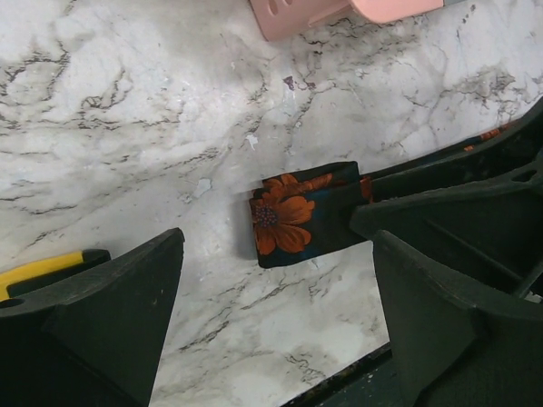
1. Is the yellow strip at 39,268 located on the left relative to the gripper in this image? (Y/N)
Y.
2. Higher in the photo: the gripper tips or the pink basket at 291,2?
The pink basket at 291,2.
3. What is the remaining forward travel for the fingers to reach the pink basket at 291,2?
0.103 m.
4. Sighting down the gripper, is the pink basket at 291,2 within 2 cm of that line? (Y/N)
N.
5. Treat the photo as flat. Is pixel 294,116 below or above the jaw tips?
Above.
